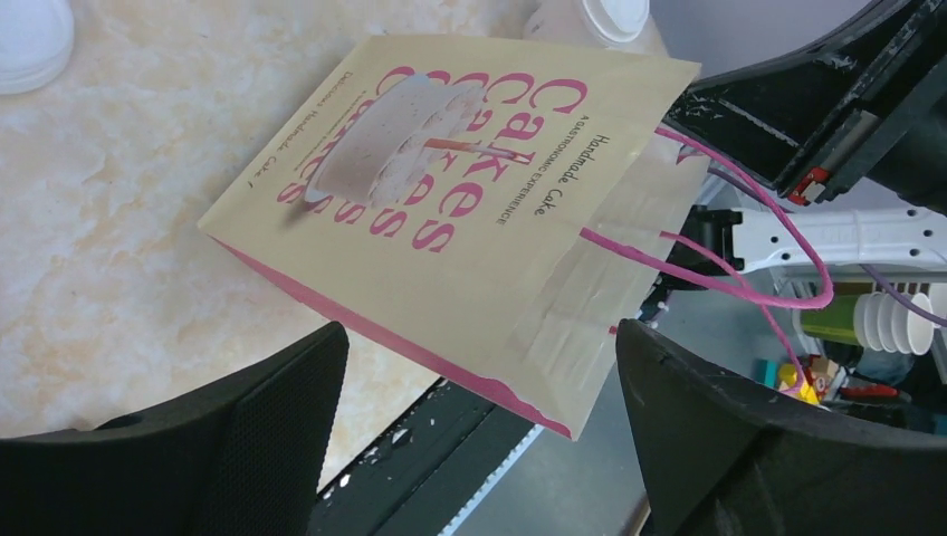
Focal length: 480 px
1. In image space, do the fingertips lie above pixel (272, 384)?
Yes.
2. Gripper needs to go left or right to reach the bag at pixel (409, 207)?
left
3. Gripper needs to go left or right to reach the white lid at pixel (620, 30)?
right
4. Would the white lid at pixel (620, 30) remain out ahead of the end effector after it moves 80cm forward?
No.
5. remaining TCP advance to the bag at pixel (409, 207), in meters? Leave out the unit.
0.107
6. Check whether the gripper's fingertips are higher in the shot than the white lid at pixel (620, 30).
No.
